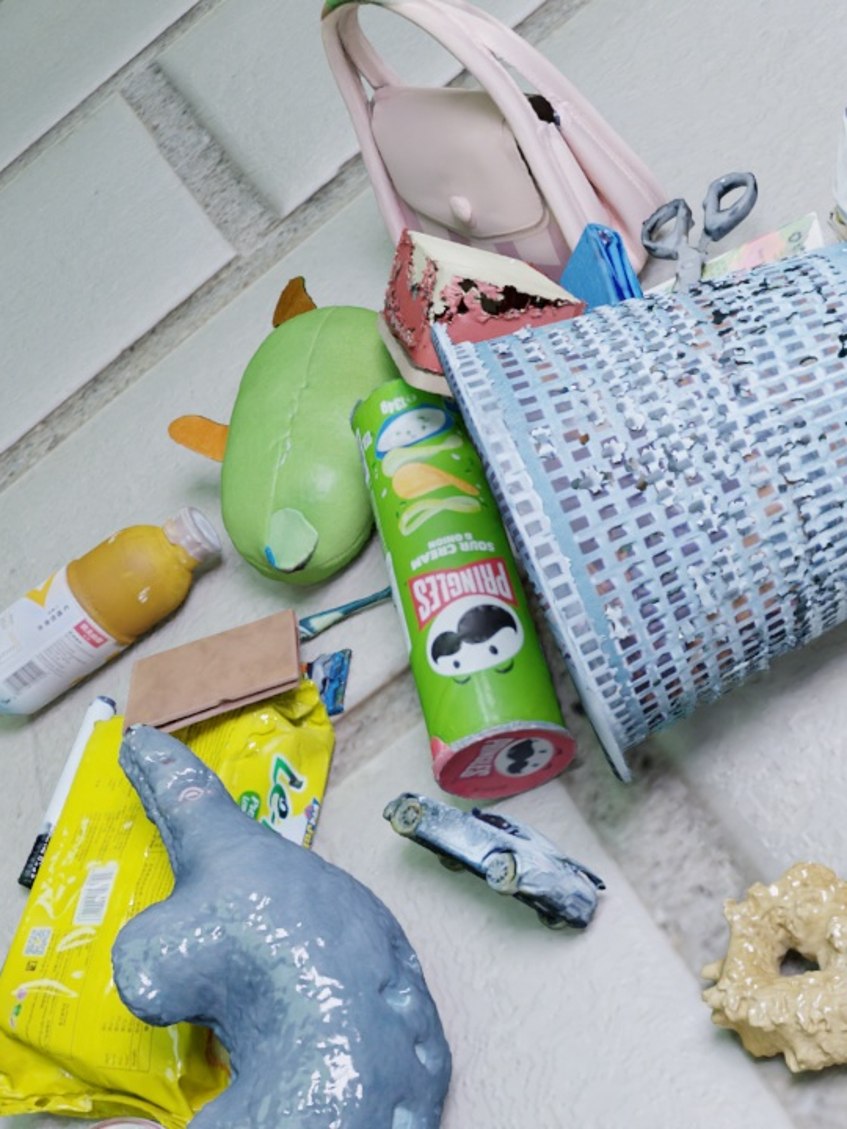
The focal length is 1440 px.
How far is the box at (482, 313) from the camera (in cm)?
80.7
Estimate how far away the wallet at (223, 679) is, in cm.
81.3
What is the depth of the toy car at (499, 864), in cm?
68.7
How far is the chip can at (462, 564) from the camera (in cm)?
76.4
